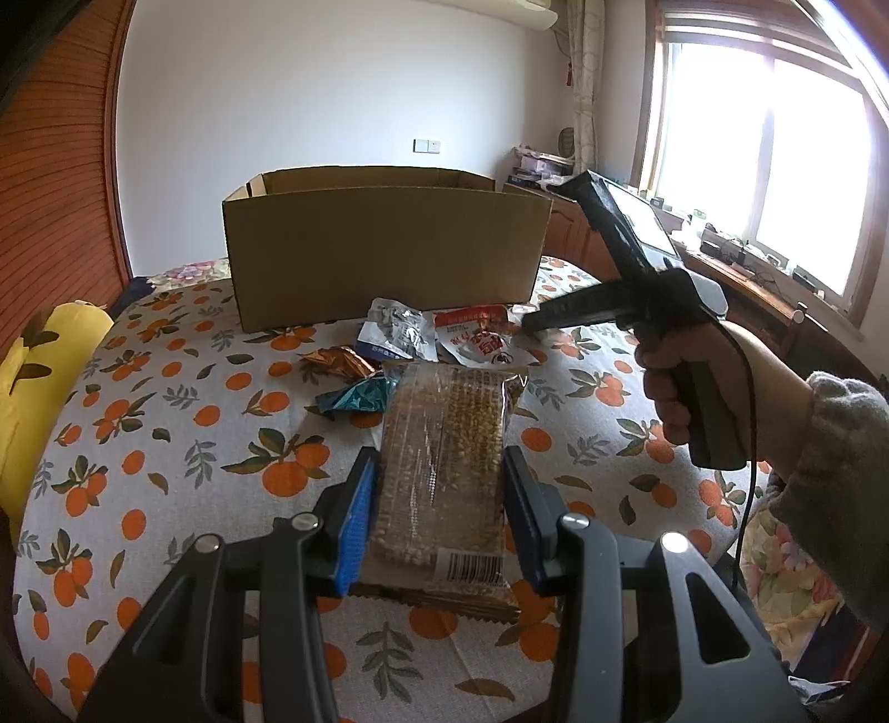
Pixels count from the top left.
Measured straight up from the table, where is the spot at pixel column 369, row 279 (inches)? about 1.6 inches
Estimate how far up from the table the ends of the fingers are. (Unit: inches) about 2.1 inches
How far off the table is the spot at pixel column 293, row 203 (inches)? about 4.5 inches
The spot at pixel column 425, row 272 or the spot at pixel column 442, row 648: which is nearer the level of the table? the spot at pixel column 442, row 648
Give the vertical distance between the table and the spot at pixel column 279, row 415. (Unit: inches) about 0.0 inches
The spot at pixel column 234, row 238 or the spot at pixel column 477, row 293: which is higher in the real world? the spot at pixel column 234, row 238
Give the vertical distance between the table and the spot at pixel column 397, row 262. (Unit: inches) about 2.2 inches
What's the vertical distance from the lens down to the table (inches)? about 6.2 inches
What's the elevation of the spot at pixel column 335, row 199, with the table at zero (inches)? about 4.5 inches
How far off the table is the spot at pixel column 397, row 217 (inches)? about 3.8 inches
